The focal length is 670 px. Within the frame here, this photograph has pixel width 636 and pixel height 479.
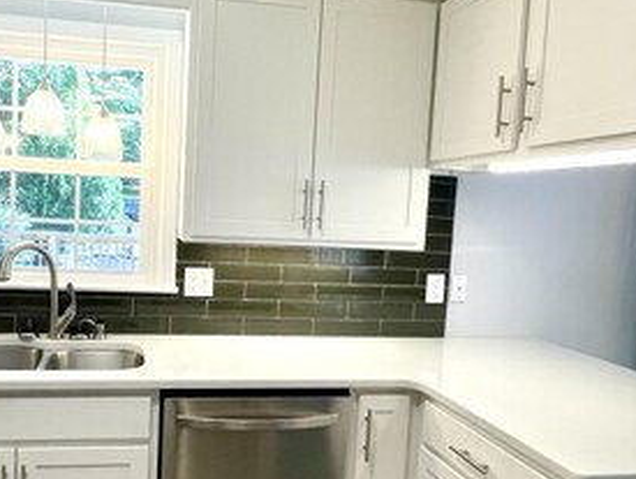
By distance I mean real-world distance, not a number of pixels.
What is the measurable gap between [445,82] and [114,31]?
1253 mm

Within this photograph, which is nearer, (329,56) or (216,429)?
(216,429)

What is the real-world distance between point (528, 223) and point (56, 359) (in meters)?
1.98

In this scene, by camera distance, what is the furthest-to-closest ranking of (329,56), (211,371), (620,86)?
(329,56), (211,371), (620,86)

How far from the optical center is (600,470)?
146cm

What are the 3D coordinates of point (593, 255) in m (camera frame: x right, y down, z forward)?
(1.15, 0.08, 3.05)

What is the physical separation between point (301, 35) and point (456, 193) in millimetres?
919

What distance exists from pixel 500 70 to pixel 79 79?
60.2 inches

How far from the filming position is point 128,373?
1953 mm

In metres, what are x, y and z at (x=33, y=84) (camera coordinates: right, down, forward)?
(-1.12, -0.61, 2.52)

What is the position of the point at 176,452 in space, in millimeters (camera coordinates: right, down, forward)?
(-437, 651, 1979)

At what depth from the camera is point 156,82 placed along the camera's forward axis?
2.62 metres

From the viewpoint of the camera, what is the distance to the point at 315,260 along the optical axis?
2714 millimetres

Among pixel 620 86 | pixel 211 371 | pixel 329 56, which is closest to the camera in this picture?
pixel 620 86

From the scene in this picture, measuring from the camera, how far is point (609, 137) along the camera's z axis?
1768 mm

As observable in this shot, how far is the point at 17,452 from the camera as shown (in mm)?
1840

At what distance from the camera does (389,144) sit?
2547 mm

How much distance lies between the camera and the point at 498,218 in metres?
2.90

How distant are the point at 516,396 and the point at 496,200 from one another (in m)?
1.08

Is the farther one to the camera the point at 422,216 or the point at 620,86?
the point at 422,216

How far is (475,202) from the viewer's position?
9.40ft

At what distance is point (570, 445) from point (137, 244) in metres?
1.71

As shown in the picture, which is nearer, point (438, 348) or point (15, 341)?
point (15, 341)
